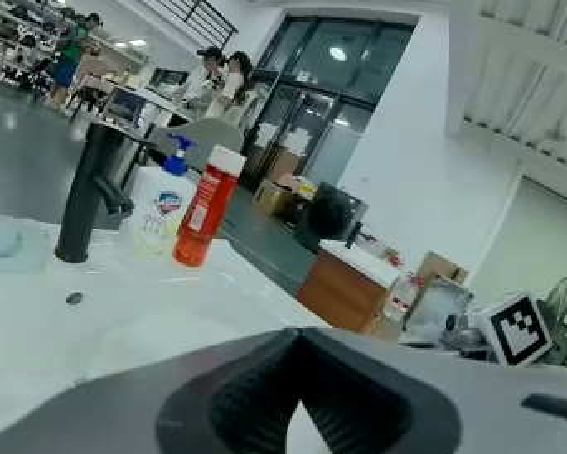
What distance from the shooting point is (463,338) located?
0.212 m

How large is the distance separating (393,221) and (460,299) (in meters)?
1.409

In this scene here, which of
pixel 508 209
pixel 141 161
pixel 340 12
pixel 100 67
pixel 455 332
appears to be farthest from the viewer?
pixel 340 12

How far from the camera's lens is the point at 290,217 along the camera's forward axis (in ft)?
12.933

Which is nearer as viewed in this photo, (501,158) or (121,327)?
(121,327)

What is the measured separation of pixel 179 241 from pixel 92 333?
0.217m

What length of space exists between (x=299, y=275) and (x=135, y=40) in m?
6.513

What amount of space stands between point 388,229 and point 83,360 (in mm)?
3704

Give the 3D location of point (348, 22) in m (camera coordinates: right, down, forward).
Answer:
(1.425, -4.527, 4.390)

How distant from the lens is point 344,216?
2964 millimetres

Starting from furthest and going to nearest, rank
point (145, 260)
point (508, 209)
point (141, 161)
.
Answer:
point (508, 209) → point (141, 161) → point (145, 260)

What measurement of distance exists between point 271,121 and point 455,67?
388.6 cm

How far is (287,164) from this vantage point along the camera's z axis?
15.686 ft

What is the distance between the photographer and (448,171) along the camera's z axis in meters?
3.073

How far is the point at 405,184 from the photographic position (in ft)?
11.113

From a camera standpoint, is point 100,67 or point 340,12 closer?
point 100,67

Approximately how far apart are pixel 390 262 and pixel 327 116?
118.41 inches

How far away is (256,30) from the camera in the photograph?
5241 mm

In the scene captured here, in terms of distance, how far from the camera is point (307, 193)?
3.811 metres

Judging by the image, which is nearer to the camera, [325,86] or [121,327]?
[121,327]

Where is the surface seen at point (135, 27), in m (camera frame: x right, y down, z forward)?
(-3.462, -4.459, 4.219)

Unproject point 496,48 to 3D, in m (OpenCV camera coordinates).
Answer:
(1.880, -1.542, 1.447)

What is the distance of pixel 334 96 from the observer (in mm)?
4361
